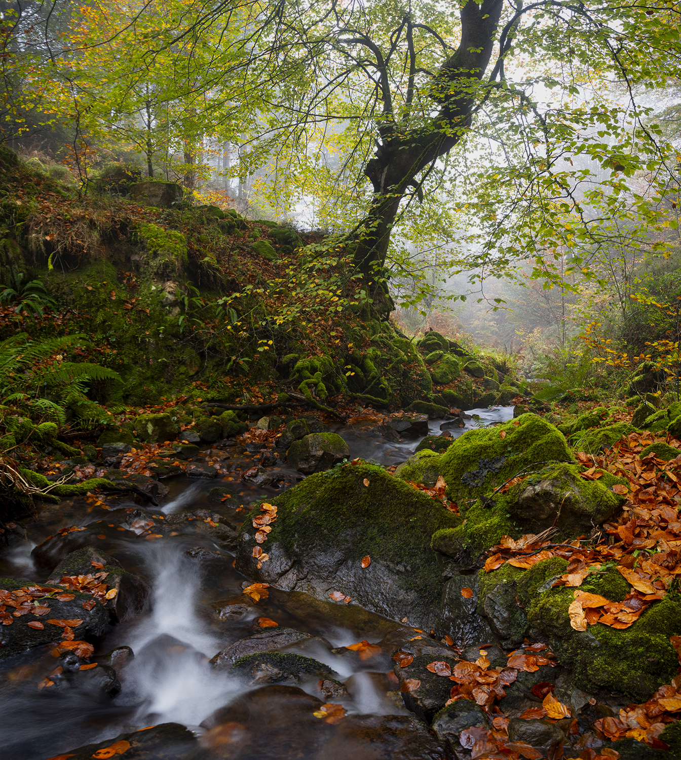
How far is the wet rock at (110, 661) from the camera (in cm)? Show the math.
Edge pixels: (92, 657), (122, 680)
Physical span: about 29.5 cm
Apparent span = sqrt((122 - 92)^2 + (680 - 657)^2) = 38 px
Focal length: about 400 px
Distance = focal length * physical span / apparent span = 400 * 29.5 / 38 = 310.5 cm
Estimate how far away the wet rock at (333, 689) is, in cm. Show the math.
Edge pixels: (318, 688), (345, 687)
Physical span: about 19.2 cm
Apparent span = sqrt((345 - 318)^2 + (688 - 687)^2) = 27 px
Distance = focal length * physical span / apparent span = 400 * 19.2 / 27 = 284.4 cm
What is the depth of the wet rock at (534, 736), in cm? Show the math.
Edge pixels: (507, 725), (562, 752)
Physical span: about 31.9 cm
Apparent span = sqrt((562 - 507)^2 + (752 - 725)^2) = 61 px
Distance = focal length * physical span / apparent span = 400 * 31.9 / 61 = 209.2 cm
